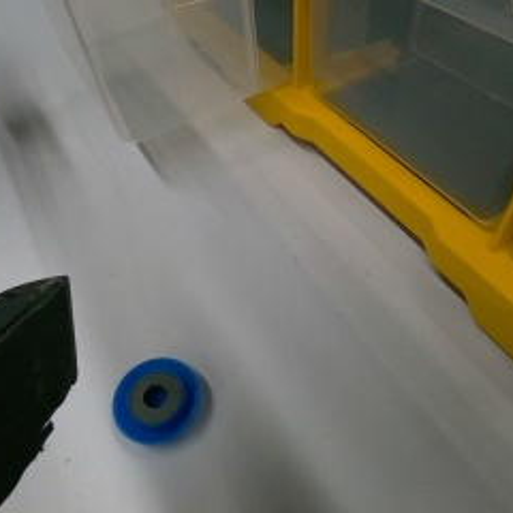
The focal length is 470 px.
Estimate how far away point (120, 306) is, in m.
0.186
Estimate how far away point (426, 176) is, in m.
0.181
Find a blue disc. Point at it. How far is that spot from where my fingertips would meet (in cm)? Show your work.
Where the fingertips would meet: pixel (290, 283), depth ≈ 11.2 cm
Blue disc: pixel (159, 390), depth ≈ 15.8 cm
Forward = object depth − fingertip depth = 15.8 − 11.2 = 4.6 cm
Right of the fingertips ≈ -4.1 cm
Down from the fingertips ≈ 3.9 cm
Straight-line distance = √(forward² + right² + down²) = √(4.6² + (-4.1)² + 3.9²) = 7.3 cm
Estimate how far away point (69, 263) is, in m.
0.202
